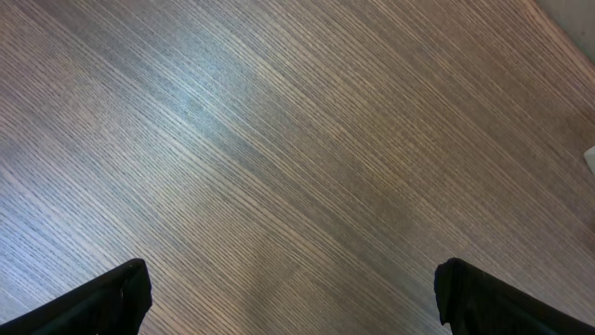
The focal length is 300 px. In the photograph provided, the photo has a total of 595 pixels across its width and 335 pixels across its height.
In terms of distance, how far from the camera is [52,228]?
0.212m

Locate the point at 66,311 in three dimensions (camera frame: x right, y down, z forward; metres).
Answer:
(-0.049, 0.030, 0.062)

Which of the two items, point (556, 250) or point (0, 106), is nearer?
point (0, 106)

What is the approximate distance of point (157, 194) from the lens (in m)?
0.217

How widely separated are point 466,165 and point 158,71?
0.241 m

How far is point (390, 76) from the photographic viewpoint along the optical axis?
228mm

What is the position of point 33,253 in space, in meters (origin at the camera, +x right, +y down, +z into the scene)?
(-0.188, 0.060, 0.211)

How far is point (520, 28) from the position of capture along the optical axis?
0.770 ft

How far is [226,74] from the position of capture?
21.9 centimetres

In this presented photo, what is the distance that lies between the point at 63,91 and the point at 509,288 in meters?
0.271

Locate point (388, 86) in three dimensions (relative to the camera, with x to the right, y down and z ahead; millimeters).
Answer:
(67, -62, 228)

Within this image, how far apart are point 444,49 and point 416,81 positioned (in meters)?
0.034

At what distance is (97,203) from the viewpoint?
21.4 centimetres

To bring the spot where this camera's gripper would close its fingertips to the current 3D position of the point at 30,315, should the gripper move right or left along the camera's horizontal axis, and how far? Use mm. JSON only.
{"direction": "left", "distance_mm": 53}

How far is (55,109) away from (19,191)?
0.063 m

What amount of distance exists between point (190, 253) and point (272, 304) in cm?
7.2

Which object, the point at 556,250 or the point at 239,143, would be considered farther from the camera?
the point at 556,250

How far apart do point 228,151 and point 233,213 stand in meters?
0.046

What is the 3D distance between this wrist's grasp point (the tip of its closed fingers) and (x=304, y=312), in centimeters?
15.0

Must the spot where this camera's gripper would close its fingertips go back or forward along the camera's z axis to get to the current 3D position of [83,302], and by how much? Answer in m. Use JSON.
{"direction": "back", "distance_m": 0.029}

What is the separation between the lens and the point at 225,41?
0.218m

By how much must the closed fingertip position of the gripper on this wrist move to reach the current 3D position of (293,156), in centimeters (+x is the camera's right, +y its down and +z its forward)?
(-0.3, -4.2, 12.8)

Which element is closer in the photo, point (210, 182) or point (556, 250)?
point (210, 182)

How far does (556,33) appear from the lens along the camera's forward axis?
0.777 ft

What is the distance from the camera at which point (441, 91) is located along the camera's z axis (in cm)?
23.1
